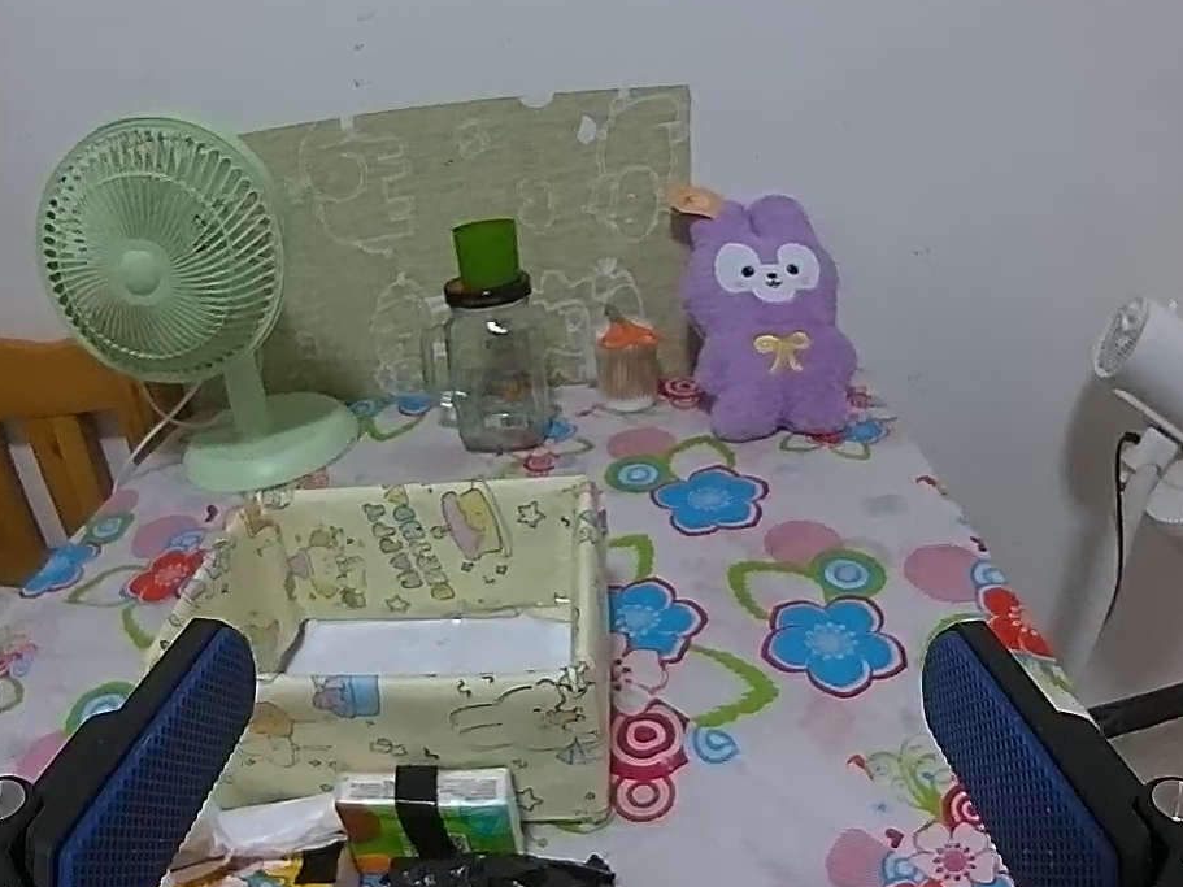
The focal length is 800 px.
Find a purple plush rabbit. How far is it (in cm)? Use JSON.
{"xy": [759, 285], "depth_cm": 65.7}
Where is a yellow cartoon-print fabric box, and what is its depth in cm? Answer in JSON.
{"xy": [434, 548], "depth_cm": 43.2}
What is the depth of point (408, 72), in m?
0.686
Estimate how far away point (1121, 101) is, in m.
0.676
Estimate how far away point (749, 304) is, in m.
0.654
